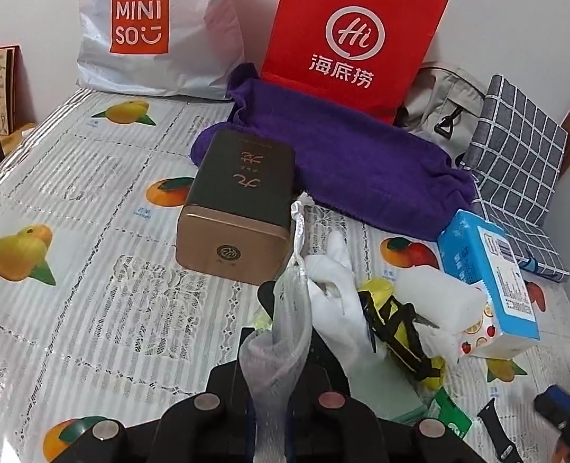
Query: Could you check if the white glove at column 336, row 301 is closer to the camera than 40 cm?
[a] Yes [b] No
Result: a
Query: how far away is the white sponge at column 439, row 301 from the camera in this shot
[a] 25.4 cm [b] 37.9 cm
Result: a
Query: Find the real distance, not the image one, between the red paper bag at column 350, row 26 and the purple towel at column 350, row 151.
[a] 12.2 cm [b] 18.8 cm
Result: b
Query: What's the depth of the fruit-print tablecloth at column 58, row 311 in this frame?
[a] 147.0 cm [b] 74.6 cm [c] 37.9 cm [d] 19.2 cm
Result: d
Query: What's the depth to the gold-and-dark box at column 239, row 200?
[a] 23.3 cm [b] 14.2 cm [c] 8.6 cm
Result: a
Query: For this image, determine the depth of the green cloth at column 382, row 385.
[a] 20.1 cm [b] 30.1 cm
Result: a
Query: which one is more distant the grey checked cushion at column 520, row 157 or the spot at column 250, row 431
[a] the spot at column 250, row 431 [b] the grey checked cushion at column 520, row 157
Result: b
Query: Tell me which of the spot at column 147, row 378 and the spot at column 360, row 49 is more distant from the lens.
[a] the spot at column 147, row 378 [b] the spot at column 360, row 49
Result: b
